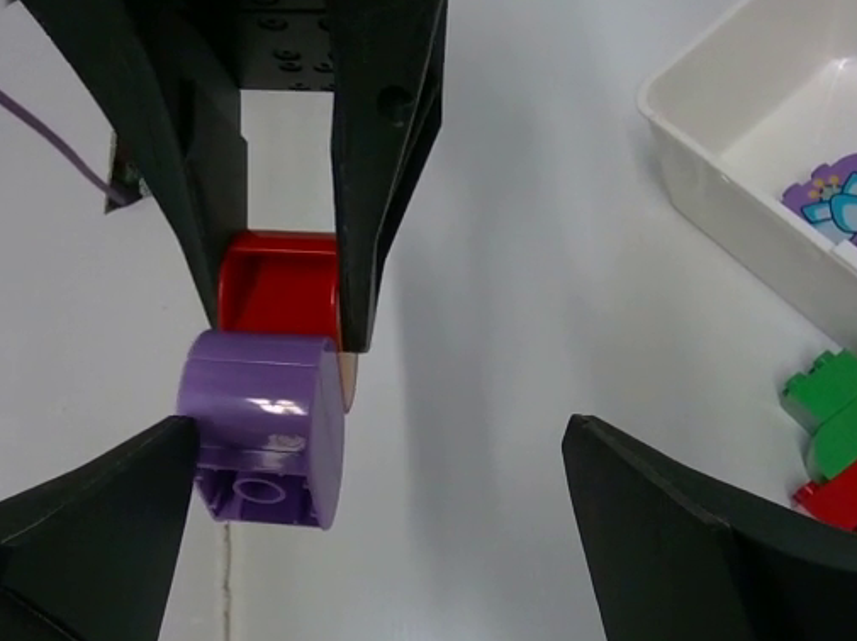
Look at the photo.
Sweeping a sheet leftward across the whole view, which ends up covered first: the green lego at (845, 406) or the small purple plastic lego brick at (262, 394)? the green lego
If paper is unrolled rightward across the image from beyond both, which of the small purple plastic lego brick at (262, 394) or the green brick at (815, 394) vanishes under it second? the green brick
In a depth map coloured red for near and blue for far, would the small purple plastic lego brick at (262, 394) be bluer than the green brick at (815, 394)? no
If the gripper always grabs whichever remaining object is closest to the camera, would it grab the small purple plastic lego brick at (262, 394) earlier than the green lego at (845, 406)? yes
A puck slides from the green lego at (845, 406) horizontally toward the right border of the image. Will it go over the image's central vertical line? no
